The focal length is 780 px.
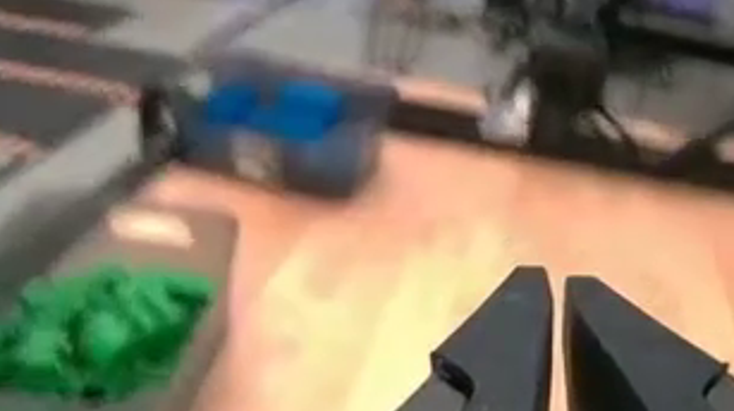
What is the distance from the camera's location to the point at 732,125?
857 mm

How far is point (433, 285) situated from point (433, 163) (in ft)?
0.785

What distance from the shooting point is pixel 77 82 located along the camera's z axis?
309.5 cm

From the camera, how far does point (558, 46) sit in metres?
0.789

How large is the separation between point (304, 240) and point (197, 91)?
0.245 meters

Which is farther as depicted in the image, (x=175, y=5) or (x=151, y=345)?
(x=175, y=5)

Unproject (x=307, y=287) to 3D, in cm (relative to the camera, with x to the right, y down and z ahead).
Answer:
(-4.4, 6.4, 62.5)

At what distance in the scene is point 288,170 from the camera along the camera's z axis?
2.469 ft

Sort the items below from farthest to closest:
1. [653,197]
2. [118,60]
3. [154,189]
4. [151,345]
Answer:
1. [118,60]
2. [653,197]
3. [154,189]
4. [151,345]

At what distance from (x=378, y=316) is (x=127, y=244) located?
0.185 metres

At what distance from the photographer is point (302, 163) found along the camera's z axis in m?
0.744

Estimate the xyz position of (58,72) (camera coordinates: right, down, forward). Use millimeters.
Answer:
(-1153, -508, 3140)

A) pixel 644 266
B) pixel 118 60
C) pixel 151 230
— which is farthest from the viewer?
pixel 118 60

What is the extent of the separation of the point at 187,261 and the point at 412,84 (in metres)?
0.539

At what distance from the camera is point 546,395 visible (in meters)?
0.078

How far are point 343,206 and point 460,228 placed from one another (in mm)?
114

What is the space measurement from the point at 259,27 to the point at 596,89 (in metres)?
3.078

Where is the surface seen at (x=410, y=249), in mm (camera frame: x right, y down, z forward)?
(40, 39, 687)

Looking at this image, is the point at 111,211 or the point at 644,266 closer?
the point at 111,211

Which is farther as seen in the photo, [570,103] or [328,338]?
[570,103]

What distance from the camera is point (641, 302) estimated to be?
0.637 m

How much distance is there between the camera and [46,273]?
55.8 centimetres

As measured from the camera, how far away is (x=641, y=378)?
71 mm
